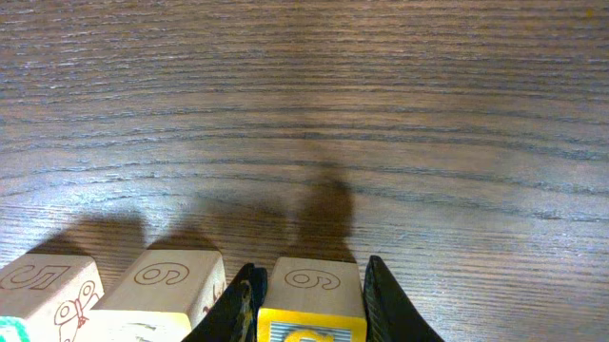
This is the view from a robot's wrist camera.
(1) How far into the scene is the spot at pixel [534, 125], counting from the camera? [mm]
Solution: 94 mm
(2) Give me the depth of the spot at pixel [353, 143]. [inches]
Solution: 3.9 in
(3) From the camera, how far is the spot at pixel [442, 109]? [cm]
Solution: 9.4 cm
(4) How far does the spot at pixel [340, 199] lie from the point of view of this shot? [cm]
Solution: 10.6 cm
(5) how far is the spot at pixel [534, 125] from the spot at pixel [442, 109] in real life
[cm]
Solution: 2.9 cm
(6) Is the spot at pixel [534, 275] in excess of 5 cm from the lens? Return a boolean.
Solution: True
